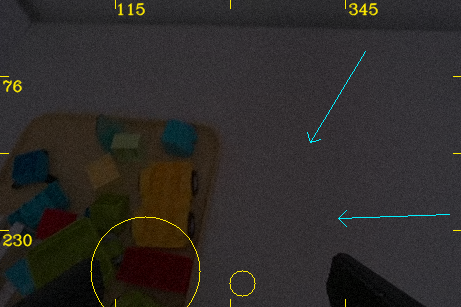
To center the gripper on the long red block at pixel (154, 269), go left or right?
Left.
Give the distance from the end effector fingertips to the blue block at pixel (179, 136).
Approximately 271 mm.
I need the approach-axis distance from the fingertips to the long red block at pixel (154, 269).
Approximately 142 mm.
